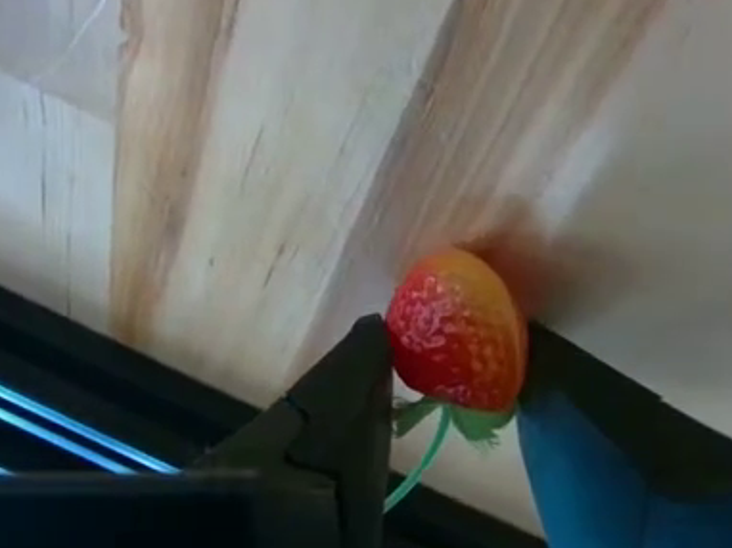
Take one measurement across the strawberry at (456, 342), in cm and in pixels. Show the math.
Actual size ≈ 2.8 cm
Endpoints: (456, 250), (456, 426)
Size in pixels = 426 − 250 = 176 px
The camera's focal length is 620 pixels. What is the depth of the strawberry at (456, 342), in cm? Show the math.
Distance from the camera = focal length × actual size ÷ size in pixels = 620 × 2.8 ÷ 176 = 9.9 cm
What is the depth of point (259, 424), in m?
0.07
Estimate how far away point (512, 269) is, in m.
0.10
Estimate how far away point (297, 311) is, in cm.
12.1
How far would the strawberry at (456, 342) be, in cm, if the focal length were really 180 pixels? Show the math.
Distance from the camera = focal length × actual size ÷ size in pixels = 180 × 2.8 ÷ 176 = 2.9 cm
